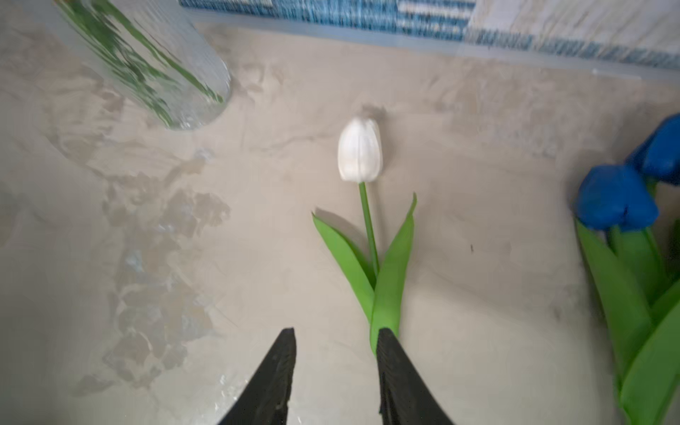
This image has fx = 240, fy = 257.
[request] Scanning this photo from top to bottom, which of the white tulip seen at (360, 151) or the tulip leaf seen at (390, 281) do you reach last?
A. the tulip leaf
B. the white tulip
[reply] A
[request] If this photo were rotated 180 degrees, would the blue tulip seen at (615, 199) end up left of centre?
A. yes
B. no
[reply] A
[request] Split the photo with one vertical cut so the white tulip seen at (360, 151) and the blue tulip seen at (615, 199) land in different parts: is the blue tulip seen at (615, 199) in the right or left part?
A. left
B. right
[reply] B
[request] If a gradient fades the image to black at its bottom edge, which of the blue tulip seen at (615, 199) or the tulip leaf seen at (390, 281) would be dimmed more?
A. the blue tulip
B. the tulip leaf
[reply] B
